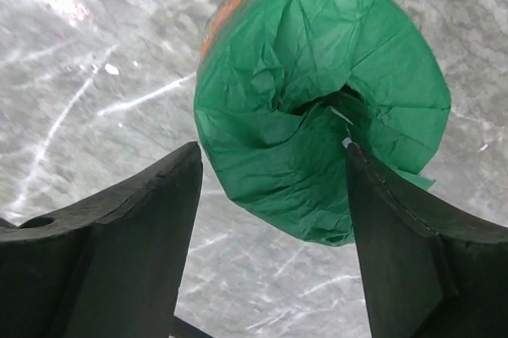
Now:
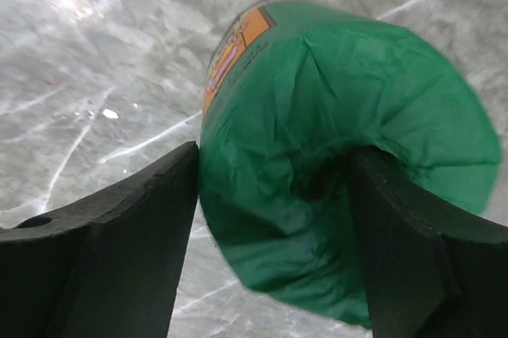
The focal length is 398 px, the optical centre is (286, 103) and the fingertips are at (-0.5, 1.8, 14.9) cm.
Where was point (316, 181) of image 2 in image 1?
[295, 108]
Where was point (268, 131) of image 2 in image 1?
[257, 54]
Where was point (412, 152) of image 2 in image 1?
[376, 93]
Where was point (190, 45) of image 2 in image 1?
[189, 12]
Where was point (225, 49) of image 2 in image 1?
[222, 9]
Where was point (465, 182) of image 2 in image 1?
[418, 122]
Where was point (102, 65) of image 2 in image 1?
[109, 23]
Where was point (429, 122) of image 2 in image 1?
[391, 67]
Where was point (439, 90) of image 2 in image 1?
[401, 40]
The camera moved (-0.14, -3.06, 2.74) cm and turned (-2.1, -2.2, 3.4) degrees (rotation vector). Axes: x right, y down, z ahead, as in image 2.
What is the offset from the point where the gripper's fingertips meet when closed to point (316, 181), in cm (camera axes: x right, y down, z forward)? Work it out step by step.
In image 1: (295, 108)
Lens distortion: small
With the camera's turn undone = (295, 108) rotated by (2.1, 2.2, -3.4) degrees = (310, 92)
Shift in y = 92 - 181 = -89 px
Pixels from centre = 92 - 103 = -11 px
Depth = (focal length * move down - pixels from centre * move ahead) / shift = (398 * (-3.06) - (-11) * 2.74) / (-89) = (-1217.88 - (-30.14)) / (-89) = -1187.74 / (-89) = 13.3 cm
Right of the camera = (x - centre x) * depth / focal length = (316 - 286) * 13.3 / 398 = 1.0 cm
Down from the camera = (y - centre y) * depth / focal length = (181 - 103) * 13.3 / 398 = 2.6 cm
Offset = (right, down, depth) - fingertips = (1.0, 2.6, 13.3) - (-0.5, 1.8, 14.9) = (1.5, 0.8, -1.6) cm
Between the fingers? yes
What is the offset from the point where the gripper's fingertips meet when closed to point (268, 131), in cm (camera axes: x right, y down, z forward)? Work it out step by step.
In image 1: (257, 54)
Lens distortion: small
With the camera's turn undone = (257, 54) rotated by (2.1, 2.2, -3.4) degrees = (269, 41)
Shift in y = 41 - 131 = -90 px
Pixels from centre = 41 - 103 = -62 px
Depth = (focal length * move down - pixels from centre * move ahead) / shift = (398 * (-3.06) - (-62) * 2.74) / (-90) = (-1217.88 - (-169.88)) / (-90) = -1048 / (-90) = 11.6 cm
Right of the camera = (x - centre x) * depth / focal length = (268 - 286) * 11.6 / 398 = -0.5 cm
Down from the camera = (y - centre y) * depth / focal length = (131 - 103) * 11.6 / 398 = 0.8 cm
Offset = (right, down, depth) - fingertips = (-0.5, 0.8, 11.6) - (-0.5, 1.8, 14.9) = (0.0, -1.0, -3.3) cm
Between the fingers? no
